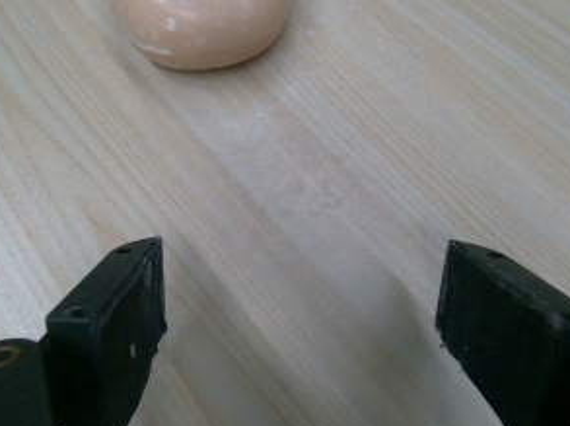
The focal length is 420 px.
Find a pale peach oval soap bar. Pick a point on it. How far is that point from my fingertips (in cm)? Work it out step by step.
Where the fingertips would meet: at (293, 257), depth ≈ 11.2 cm
Pale peach oval soap bar: at (193, 34), depth ≈ 11.7 cm
Forward = object depth - fingertip depth = 11.7 - 11.2 = 0.5 cm
Right of the fingertips ≈ -2.7 cm
Down from the fingertips ≈ -6.2 cm
Distance = √(forward² + right² + down²) = √(0.5² + (-2.7)² + (-6.2)²) = 6.8 cm
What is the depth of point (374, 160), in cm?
12.7
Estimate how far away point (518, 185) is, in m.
0.125
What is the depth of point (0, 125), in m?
0.130
